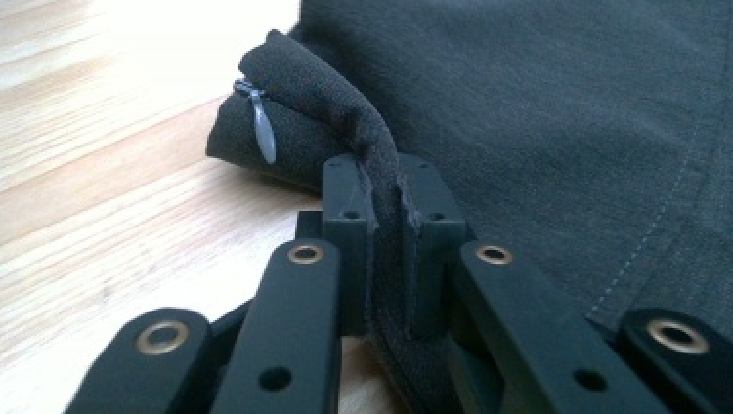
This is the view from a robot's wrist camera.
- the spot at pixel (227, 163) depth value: 0.120 m
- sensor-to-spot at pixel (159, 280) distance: 0.102 m
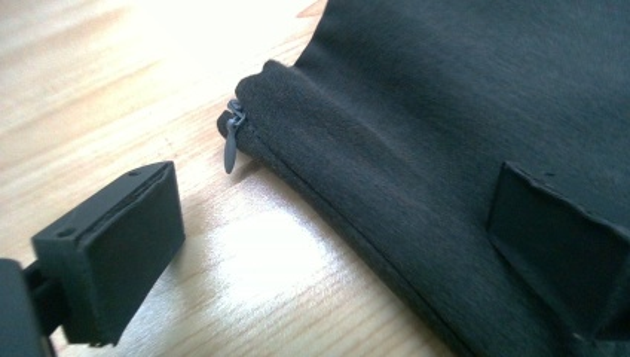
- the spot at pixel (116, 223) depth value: 0.061 m
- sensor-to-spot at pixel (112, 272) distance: 0.061 m
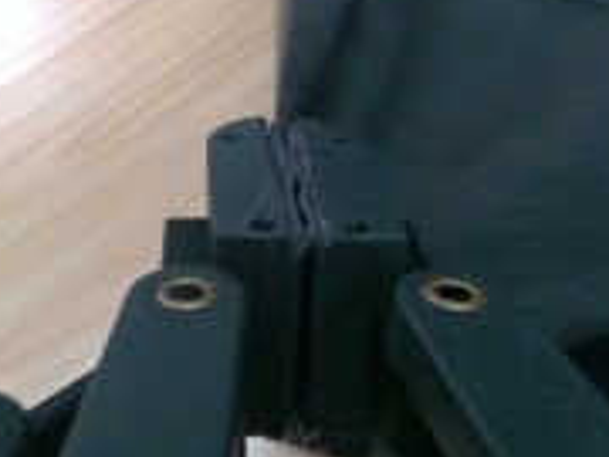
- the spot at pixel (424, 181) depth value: 0.246 m
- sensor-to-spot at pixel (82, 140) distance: 0.284 m
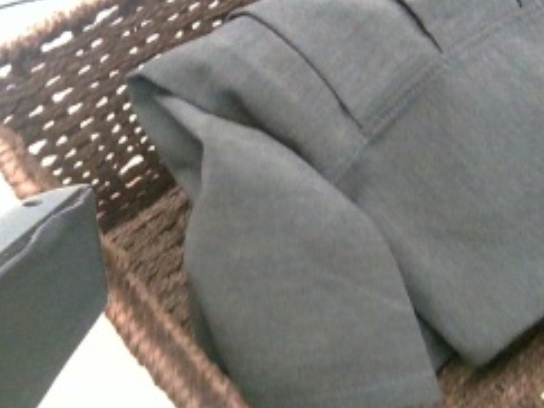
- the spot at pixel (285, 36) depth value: 0.220 m
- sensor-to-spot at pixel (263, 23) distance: 0.224 m
